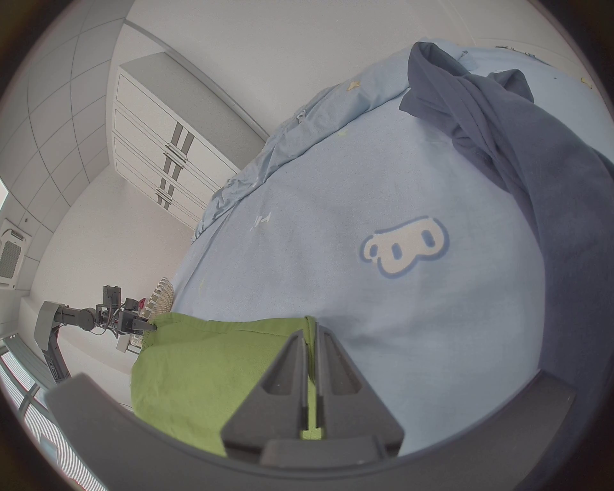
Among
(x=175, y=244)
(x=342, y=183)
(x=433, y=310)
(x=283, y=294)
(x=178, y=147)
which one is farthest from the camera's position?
(x=175, y=244)

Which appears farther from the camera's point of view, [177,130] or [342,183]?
[177,130]

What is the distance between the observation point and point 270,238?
21.2cm

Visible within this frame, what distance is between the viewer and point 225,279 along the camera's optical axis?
0.239 m

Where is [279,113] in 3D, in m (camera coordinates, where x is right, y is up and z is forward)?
(-0.225, 1.110, 1.155)

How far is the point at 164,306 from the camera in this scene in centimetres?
40.9

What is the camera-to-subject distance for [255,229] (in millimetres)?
273

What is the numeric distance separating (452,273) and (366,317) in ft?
0.162

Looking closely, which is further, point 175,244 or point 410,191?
point 175,244

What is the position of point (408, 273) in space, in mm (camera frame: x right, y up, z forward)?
(55, -15, 79)

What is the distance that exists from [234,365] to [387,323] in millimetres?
119

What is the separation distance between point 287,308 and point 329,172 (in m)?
0.178

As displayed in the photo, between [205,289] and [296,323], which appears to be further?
[205,289]

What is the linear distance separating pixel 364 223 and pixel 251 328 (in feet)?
0.411

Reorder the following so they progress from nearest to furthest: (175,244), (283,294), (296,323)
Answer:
(296,323)
(283,294)
(175,244)

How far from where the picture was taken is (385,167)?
140mm

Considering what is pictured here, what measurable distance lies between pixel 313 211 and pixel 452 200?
0.426 feet

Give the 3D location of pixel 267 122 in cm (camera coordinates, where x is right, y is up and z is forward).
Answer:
(-34.2, 109.0, 123.8)

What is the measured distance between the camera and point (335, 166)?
210 mm

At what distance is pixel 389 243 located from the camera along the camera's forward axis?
9.7 cm

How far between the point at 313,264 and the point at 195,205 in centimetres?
198.0

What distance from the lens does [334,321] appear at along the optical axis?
9.2 cm

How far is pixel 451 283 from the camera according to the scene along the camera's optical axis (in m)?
0.061
